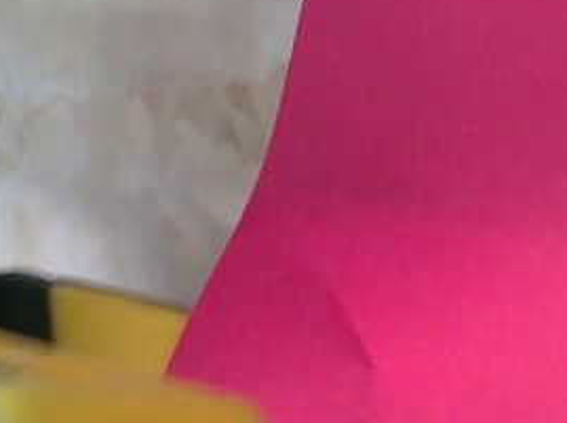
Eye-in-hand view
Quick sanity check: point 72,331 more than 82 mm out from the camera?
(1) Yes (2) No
1
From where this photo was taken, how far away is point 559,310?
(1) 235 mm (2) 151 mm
2
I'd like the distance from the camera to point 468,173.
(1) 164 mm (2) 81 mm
1
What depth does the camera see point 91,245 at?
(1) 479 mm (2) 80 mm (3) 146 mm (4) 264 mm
4
